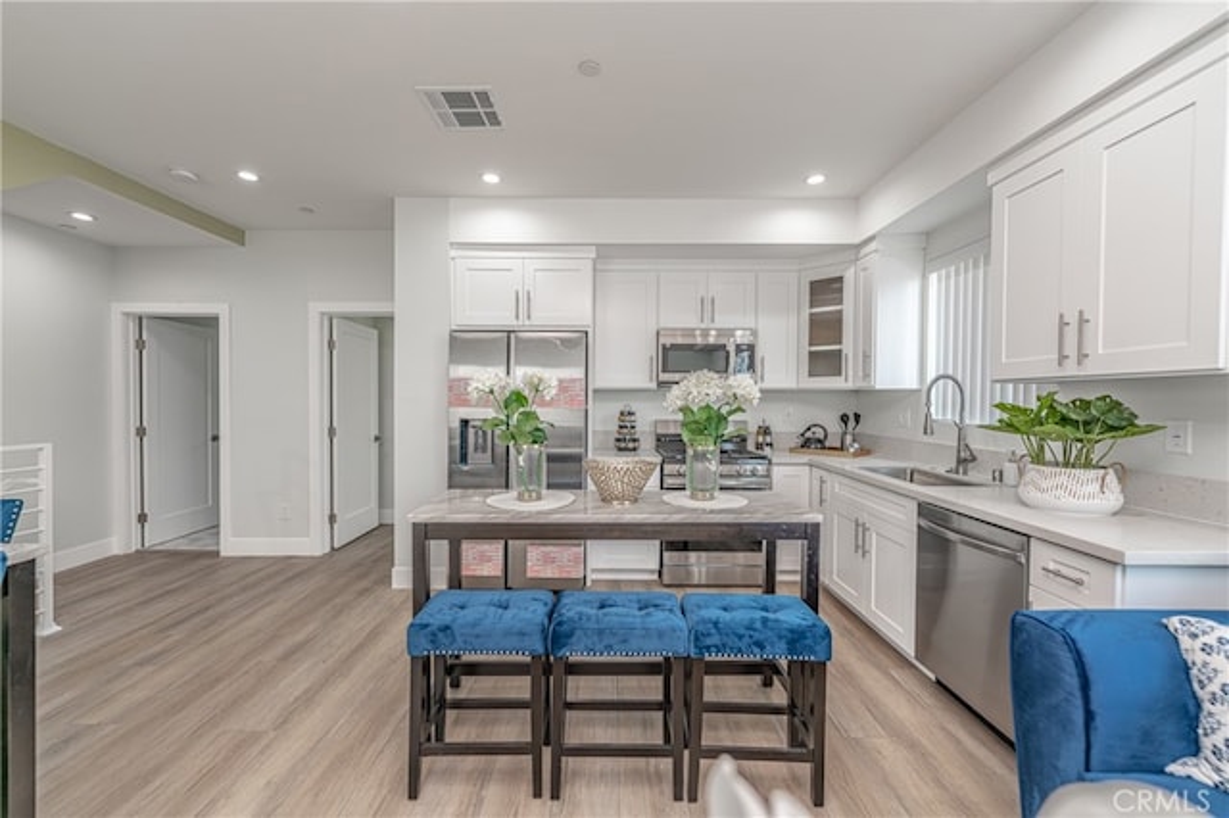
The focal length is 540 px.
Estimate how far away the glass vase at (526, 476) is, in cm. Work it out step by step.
Edge pixels: (528, 444), (528, 502)
Actual span ≈ 24.3 cm
Span in pixels = 502 − 444 = 58 px
Depth = focal length × actual span / span in pixels = 540 × 24.3 / 58 = 226.2 cm
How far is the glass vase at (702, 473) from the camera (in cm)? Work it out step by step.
Edge pixels: (702, 444), (702, 501)
Actual span ≈ 24.0 cm
Span in pixels = 501 − 444 = 57 px
Depth = focal length × actual span / span in pixels = 540 × 24.0 / 57 = 227.4 cm
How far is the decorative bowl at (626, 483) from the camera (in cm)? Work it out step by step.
Edge pixels: (585, 465), (659, 465)
Actual span ≈ 29.8 cm
Span in pixels = 659 − 585 = 74 px
Depth = focal length × actual span / span in pixels = 540 × 29.8 / 74 = 217.5 cm
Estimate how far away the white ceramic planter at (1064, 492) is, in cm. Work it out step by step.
Edge pixels: (1016, 487), (1123, 492)
Actual span ≈ 38.9 cm
Span in pixels = √((1123 − 1016)² + (492 − 487)²) = 107 px
Depth = focal length × actual span / span in pixels = 540 × 38.9 / 107 = 196.3 cm
